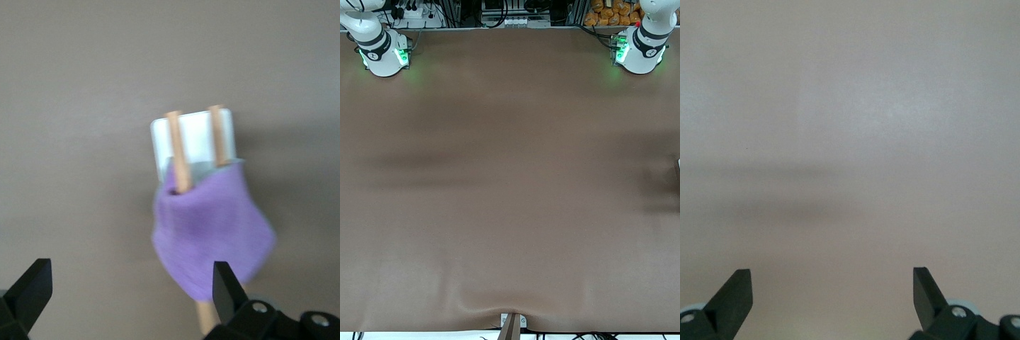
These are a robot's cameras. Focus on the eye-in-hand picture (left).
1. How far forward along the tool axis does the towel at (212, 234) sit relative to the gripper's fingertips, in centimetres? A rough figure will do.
Depth-wise, along the approach, the towel at (212, 234) lies in front of the fingers by 11 centimetres.
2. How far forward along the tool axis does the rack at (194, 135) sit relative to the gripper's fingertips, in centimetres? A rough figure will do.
Depth-wise, along the approach, the rack at (194, 135) lies in front of the fingers by 23 centimetres.
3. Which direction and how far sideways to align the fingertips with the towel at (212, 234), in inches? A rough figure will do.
To line the gripper up with the towel at (212, 234), it needs to move 3 inches right.
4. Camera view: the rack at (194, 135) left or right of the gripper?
Relative to my fingers, the rack at (194, 135) is on my right.
